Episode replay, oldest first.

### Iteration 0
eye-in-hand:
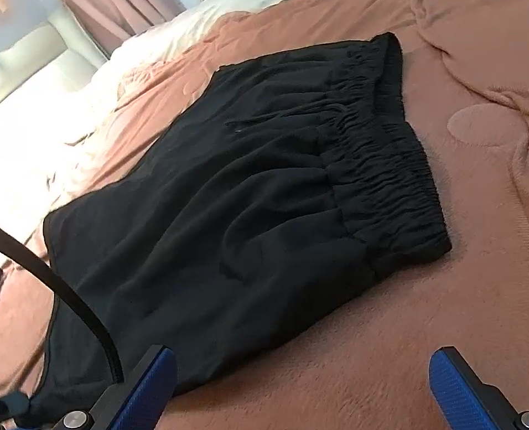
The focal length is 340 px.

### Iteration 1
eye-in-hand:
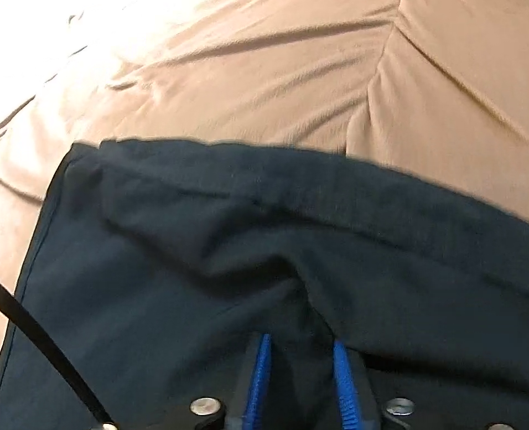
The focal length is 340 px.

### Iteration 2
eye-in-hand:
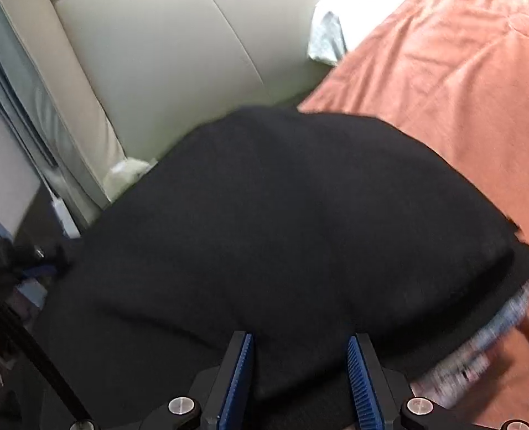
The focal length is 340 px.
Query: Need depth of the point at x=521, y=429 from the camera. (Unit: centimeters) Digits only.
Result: 5.2
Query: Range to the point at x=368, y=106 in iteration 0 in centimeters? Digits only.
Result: 21.3
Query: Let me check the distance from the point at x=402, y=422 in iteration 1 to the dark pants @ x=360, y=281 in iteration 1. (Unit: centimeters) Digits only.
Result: 6.8
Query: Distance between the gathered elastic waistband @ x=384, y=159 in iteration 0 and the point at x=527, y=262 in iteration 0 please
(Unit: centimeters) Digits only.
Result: 9.1
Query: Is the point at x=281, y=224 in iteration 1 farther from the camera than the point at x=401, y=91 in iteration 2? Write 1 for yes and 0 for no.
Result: 0
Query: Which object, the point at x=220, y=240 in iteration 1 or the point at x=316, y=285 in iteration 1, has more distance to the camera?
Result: point at x=220, y=240 in iteration 1
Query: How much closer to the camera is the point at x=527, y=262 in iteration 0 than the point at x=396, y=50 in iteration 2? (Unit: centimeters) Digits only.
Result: 24.5
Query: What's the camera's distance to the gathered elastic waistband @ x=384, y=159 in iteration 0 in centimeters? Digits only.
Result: 17.5
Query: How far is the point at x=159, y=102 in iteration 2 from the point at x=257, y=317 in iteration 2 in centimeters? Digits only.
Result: 49.7
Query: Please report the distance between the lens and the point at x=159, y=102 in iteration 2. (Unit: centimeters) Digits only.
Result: 53.9
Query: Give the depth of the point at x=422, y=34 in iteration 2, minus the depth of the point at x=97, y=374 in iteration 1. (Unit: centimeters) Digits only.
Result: 20.6
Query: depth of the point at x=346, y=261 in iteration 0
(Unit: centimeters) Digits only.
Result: 14.2
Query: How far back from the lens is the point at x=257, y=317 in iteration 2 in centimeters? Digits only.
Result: 13.5
